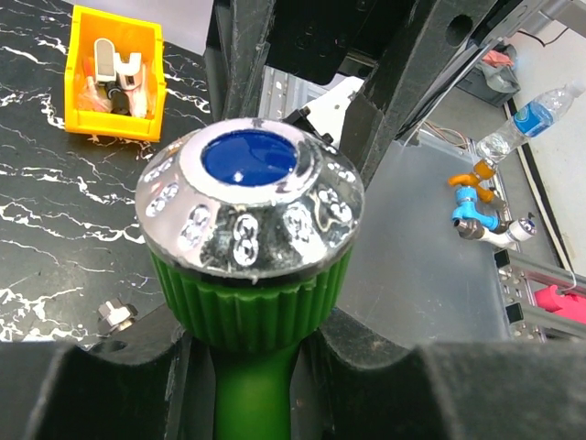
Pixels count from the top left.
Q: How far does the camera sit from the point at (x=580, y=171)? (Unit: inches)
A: Around 93.9 inches
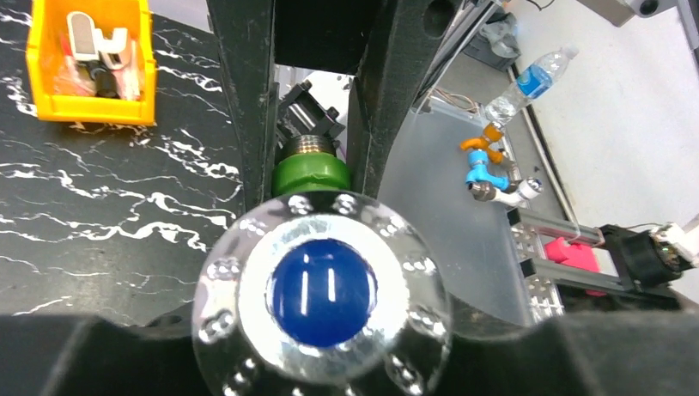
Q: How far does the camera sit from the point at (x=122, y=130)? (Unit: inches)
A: Around 18.5 inches
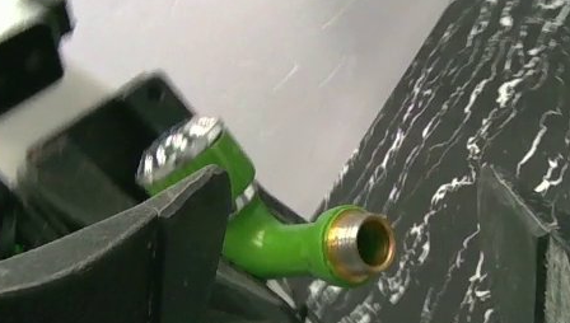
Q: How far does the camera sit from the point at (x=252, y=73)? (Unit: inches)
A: Around 33.4 inches
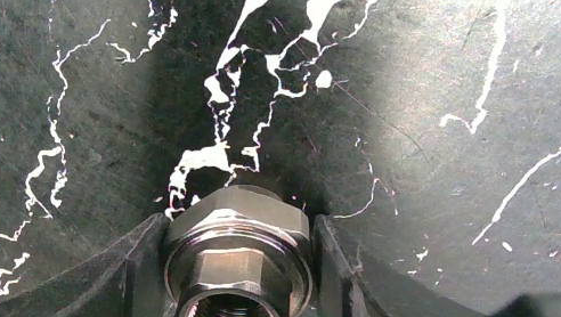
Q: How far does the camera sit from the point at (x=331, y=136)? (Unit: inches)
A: Around 5.4 inches
